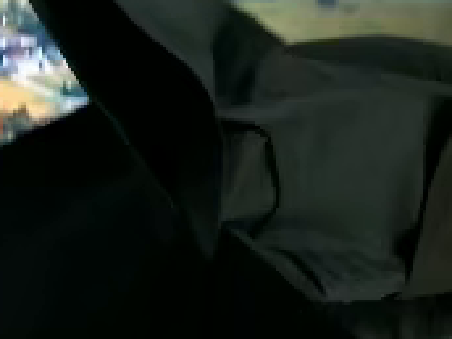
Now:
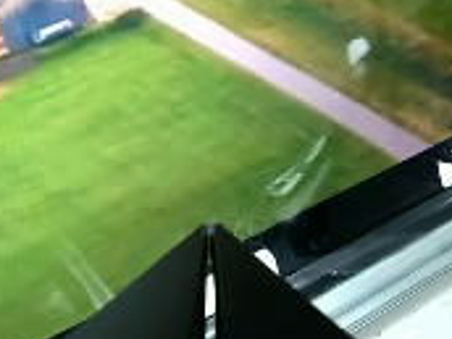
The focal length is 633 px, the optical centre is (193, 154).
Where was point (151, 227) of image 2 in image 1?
out of view
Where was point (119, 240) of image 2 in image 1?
out of view
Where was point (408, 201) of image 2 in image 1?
out of view
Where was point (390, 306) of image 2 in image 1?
out of view
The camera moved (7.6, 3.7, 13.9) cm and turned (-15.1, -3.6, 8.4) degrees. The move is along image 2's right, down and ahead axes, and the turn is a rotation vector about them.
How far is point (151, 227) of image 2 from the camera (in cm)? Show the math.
In image 1: out of view, so can't triangulate
Estimated depth: about 33.6 cm
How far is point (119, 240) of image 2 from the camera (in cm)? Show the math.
In image 1: out of view, so can't triangulate
Estimated depth: about 32.9 cm
